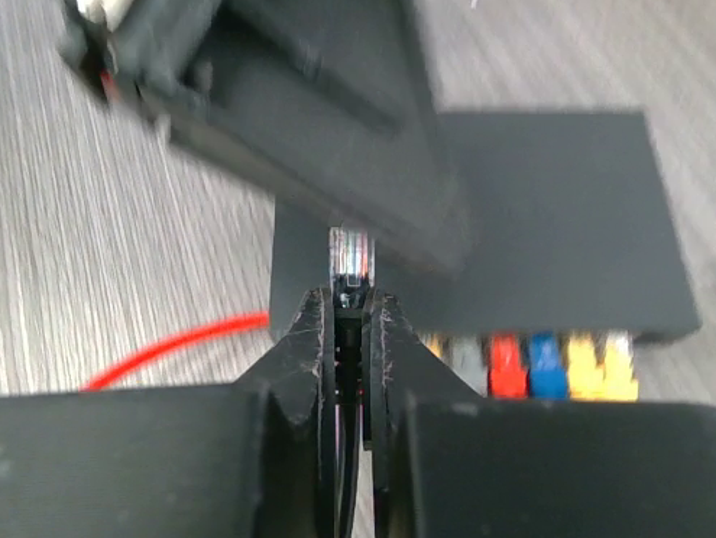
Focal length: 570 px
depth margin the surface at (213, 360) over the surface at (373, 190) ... 11.2 cm
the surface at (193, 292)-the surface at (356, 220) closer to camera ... the surface at (356, 220)
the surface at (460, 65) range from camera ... 28.4 cm
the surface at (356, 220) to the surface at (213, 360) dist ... 13.7 cm
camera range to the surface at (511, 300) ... 21.0 cm
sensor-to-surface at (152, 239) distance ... 26.0 cm
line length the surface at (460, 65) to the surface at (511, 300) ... 13.7 cm
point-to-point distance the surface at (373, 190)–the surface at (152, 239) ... 16.6 cm
